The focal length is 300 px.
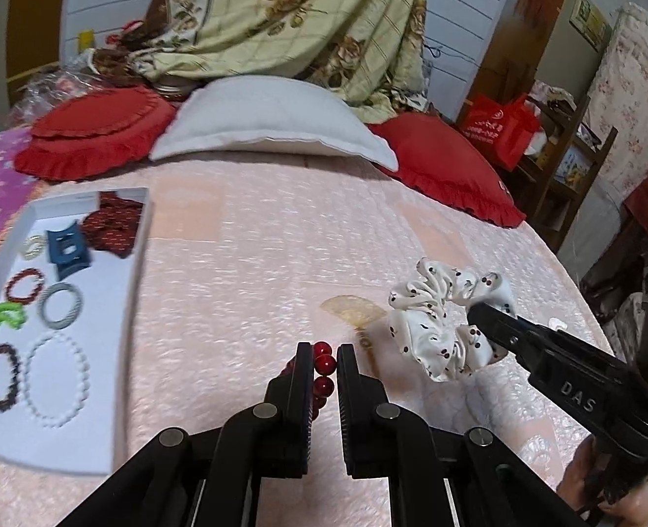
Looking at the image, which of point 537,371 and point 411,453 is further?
point 537,371

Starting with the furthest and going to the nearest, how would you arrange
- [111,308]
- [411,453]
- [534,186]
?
[534,186] → [111,308] → [411,453]

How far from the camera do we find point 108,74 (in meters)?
0.59

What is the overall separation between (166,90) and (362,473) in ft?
3.17

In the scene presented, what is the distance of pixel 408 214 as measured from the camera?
1.643ft

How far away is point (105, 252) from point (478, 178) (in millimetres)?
682

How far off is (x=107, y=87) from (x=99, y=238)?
26.41 inches

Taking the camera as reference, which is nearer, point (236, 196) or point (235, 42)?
point (236, 196)

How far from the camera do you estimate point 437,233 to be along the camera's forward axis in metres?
0.48

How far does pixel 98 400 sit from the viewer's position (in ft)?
0.60

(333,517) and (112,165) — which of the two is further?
(112,165)

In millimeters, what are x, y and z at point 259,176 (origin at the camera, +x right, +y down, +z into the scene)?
(-104, -142, 471)

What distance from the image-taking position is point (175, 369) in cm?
23.1

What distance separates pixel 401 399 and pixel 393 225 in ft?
0.93

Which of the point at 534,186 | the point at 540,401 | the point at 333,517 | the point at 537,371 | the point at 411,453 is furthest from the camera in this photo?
the point at 534,186

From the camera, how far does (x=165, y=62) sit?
64.4 cm

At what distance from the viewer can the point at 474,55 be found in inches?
39.60

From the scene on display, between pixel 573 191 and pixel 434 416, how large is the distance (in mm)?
1416

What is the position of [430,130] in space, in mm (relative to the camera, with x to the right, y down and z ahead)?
(251, -321, 641)

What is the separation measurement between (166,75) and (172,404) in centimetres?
86.2

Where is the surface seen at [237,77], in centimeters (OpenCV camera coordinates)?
(-18.4, -40.0, 54.2)

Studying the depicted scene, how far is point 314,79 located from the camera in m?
0.90

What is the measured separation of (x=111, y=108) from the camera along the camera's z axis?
1.307 feet
